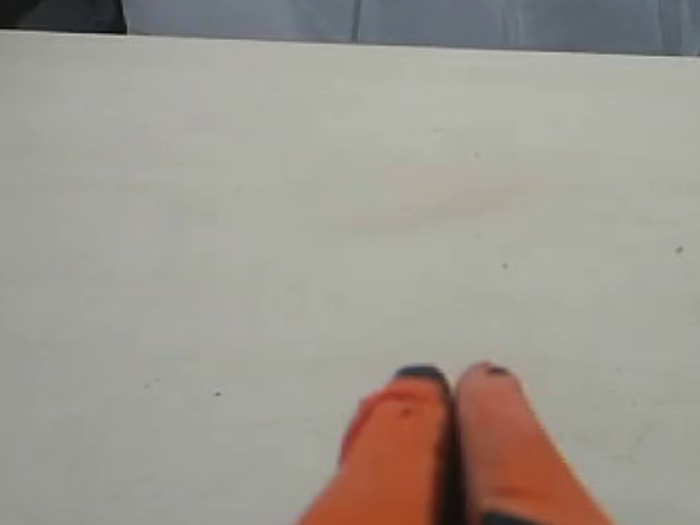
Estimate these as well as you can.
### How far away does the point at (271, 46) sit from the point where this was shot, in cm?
Looks like 71.3 cm.

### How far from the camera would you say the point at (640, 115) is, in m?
It's roughly 0.608 m from the lens.

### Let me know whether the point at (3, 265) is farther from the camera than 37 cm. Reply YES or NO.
YES

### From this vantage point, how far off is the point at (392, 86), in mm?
Somewhere near 652 mm.

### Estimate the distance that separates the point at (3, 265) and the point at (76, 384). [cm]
10.1 cm or so.

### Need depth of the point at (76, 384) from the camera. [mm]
That's 431 mm.

